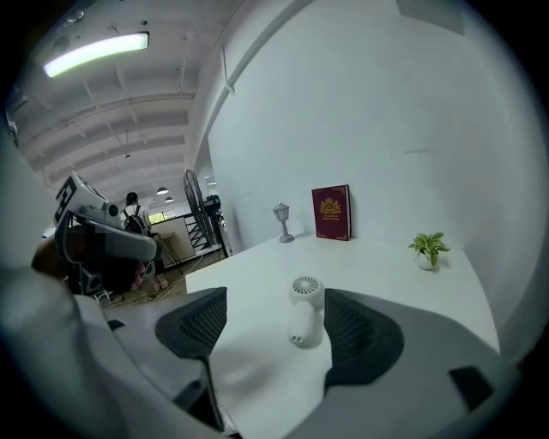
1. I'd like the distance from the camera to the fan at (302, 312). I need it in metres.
0.191 m
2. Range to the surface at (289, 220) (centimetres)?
77.9 cm
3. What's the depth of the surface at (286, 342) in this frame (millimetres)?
166 mm
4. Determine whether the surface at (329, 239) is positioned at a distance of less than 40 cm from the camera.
No
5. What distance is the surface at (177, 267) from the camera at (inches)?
85.4 in
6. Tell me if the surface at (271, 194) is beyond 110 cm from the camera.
No
